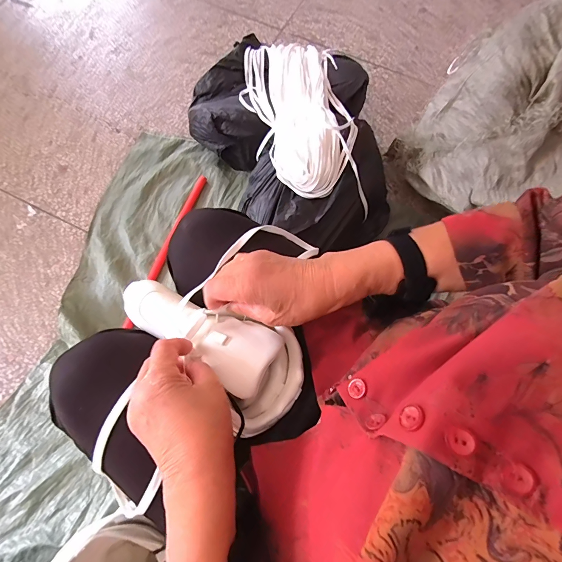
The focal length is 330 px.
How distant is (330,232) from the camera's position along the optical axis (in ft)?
2.648

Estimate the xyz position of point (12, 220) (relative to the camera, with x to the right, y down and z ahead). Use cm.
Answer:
(-75.3, -16.9, 92.4)

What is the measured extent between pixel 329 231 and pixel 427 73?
32.55 inches

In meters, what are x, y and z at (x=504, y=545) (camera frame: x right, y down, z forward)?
(0.091, 0.108, 0.135)

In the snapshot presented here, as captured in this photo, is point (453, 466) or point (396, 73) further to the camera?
point (396, 73)

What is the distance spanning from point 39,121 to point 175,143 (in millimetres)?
436

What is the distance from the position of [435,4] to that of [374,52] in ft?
1.308

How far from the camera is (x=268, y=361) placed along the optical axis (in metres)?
0.333

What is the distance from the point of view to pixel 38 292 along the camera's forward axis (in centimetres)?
86.0

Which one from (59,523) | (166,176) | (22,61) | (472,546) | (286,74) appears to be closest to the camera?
(472,546)

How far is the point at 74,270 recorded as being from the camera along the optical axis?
0.883 meters

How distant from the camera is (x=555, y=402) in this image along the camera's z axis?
0.478 ft

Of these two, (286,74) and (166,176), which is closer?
(286,74)

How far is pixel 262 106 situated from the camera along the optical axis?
2.787 ft

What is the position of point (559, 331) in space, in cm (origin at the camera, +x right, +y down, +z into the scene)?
(12.5, 2.3, 14.8)

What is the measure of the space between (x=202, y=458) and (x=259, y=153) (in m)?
0.796

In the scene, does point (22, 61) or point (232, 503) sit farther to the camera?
point (22, 61)

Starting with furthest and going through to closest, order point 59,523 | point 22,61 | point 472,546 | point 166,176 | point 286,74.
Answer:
point 22,61 > point 166,176 > point 286,74 > point 59,523 > point 472,546

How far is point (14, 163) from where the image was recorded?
3.215 feet

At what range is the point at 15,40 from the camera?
1.147m

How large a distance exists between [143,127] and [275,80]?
0.455 metres

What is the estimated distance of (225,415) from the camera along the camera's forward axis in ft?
0.874

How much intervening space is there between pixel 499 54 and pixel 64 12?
1438 mm
